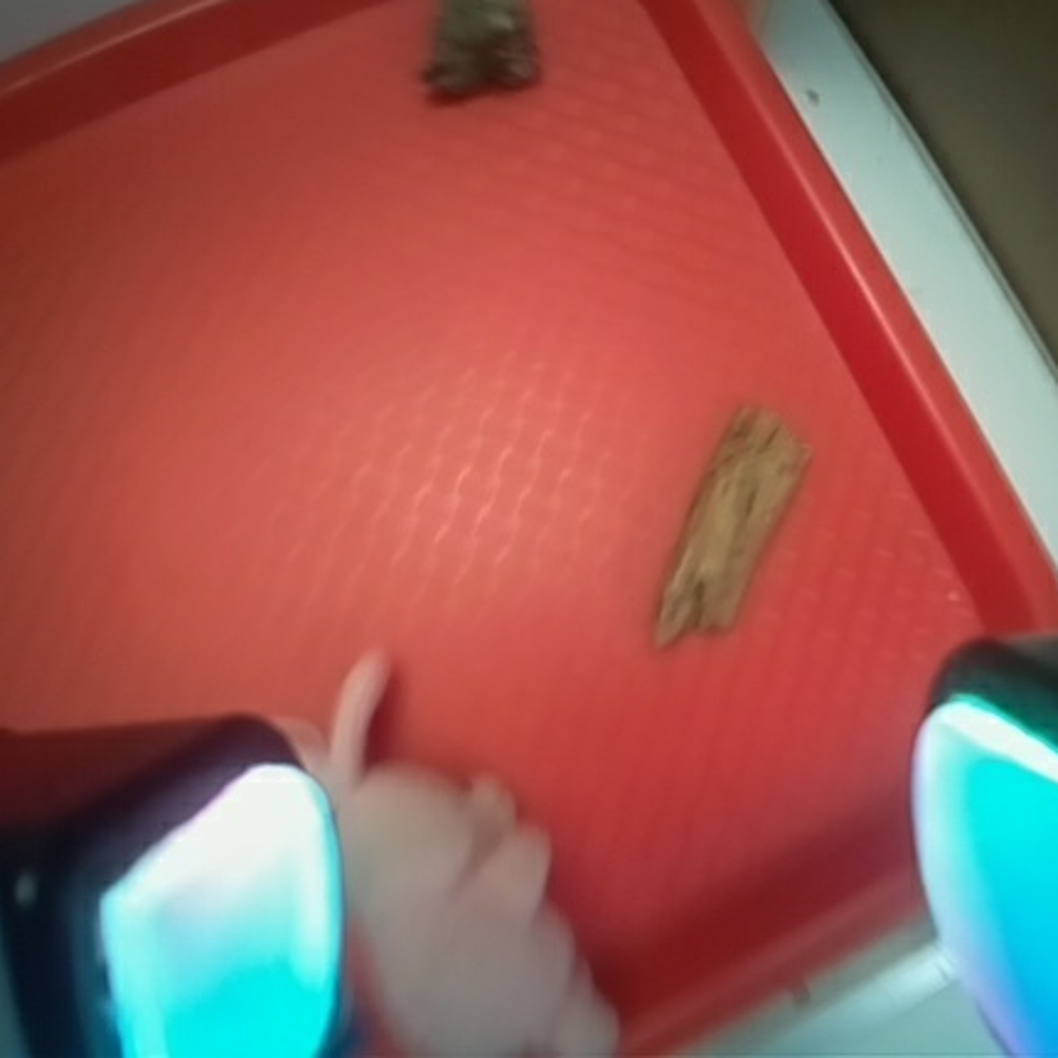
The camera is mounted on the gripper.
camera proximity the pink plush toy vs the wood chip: the pink plush toy
